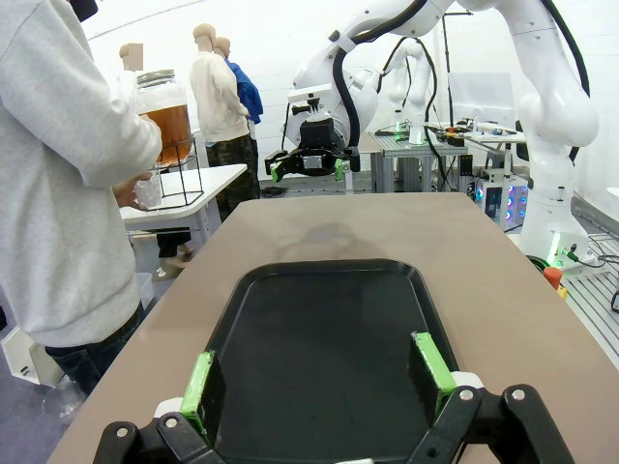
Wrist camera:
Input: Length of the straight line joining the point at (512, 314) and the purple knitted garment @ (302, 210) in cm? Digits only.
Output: not in view
Input: Estimate depth: the black tray @ (330, 337). Answer in cm. Digits only.
Output: 39.9
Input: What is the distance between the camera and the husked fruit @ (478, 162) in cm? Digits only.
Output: husked fruit not found
Input: Estimate the camera's range to the point at (485, 66). Answer in cm. Digits only.
Output: 351.6
Input: What is the distance between the camera and the point at (68, 365) in cm? Digits only.
Output: 45.2
